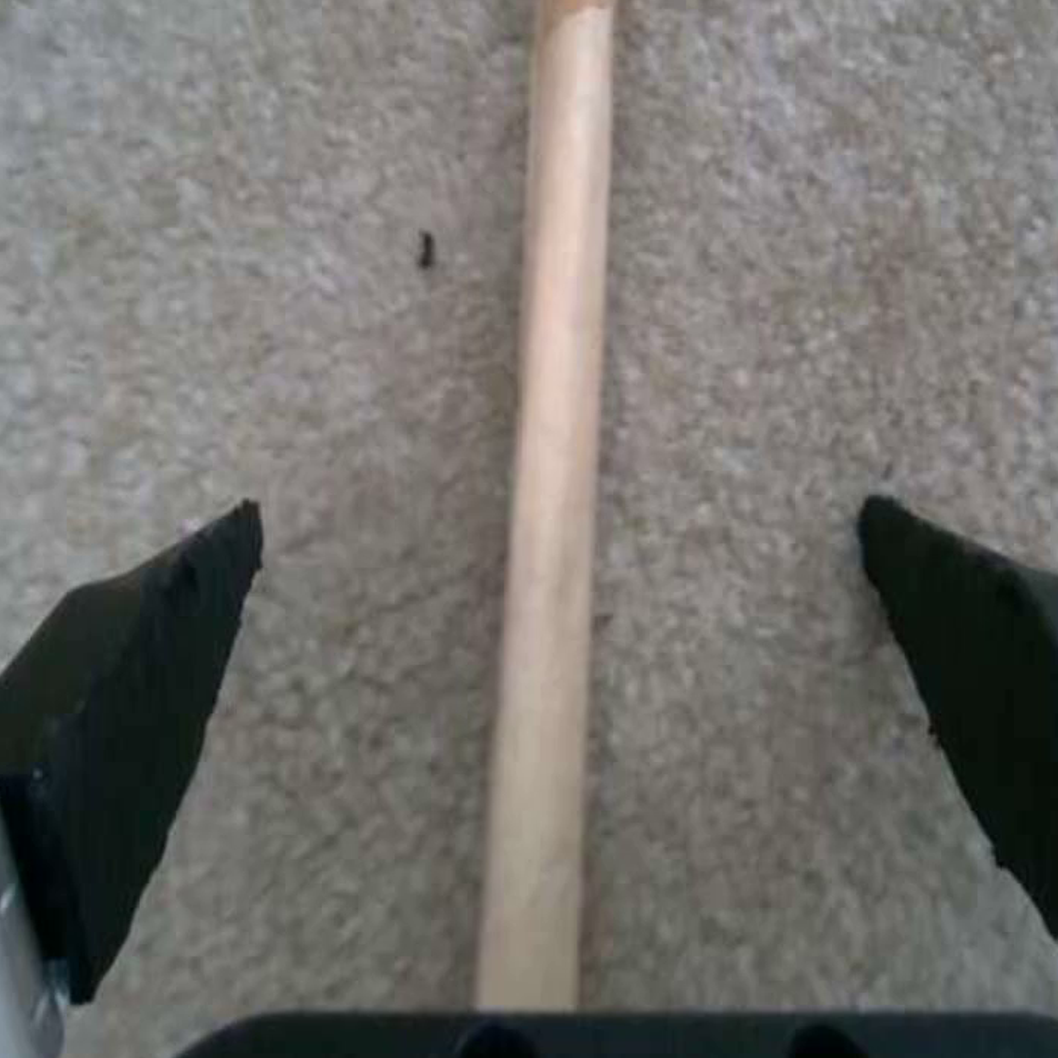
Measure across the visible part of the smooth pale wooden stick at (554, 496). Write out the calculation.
True size ~ 1.3 cm
Opposite edges: (512, 494), (595, 498)
Size in pixels = sqrt((595 - 512)**2 + (498 - 494)**2) = 83 px
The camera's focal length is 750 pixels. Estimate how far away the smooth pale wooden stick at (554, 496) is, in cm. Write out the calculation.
Depth = focal length * true size / size in pixels = 750 * 1.3 / 83 = 11.7 cm
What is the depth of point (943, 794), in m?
0.111
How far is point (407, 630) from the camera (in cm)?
12.2
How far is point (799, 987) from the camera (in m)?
0.106
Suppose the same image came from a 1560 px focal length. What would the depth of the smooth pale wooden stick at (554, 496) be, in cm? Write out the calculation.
Depth = focal length * true size / size in pixels = 1560 * 1.3 / 83 = 24.4 cm
